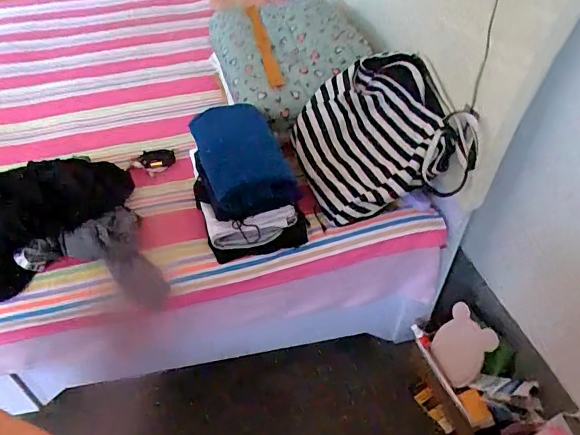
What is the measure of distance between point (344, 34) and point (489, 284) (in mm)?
664

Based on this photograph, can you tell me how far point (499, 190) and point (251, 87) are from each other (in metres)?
0.631

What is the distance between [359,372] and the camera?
1.245 metres

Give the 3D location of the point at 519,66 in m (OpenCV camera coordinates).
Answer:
(0.376, -0.249, 0.772)

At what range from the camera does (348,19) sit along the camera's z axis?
1036mm

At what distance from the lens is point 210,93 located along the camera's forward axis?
133.0 centimetres

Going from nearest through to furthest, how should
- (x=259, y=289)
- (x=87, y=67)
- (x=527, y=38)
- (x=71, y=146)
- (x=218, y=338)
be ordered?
1. (x=527, y=38)
2. (x=259, y=289)
3. (x=218, y=338)
4. (x=71, y=146)
5. (x=87, y=67)

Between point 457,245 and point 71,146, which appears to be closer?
point 457,245

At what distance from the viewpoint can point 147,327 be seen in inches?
37.25

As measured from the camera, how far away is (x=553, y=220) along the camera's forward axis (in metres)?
0.940

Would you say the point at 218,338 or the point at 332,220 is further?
the point at 218,338

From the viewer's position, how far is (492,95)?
2.742 feet

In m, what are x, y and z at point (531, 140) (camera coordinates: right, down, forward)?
(0.433, -0.139, 0.847)

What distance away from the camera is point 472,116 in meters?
0.863

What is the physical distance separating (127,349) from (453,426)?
0.770 m

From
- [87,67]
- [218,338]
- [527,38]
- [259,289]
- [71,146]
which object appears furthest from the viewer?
[87,67]

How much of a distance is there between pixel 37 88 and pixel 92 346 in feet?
2.600

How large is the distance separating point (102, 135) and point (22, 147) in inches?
9.46

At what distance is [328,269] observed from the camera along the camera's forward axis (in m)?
0.943

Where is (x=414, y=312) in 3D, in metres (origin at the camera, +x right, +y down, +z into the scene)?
(0.308, 0.238, 1.153)

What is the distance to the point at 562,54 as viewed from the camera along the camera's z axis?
0.738m

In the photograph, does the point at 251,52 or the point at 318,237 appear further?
the point at 251,52

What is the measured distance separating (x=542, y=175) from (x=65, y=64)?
1.377 meters
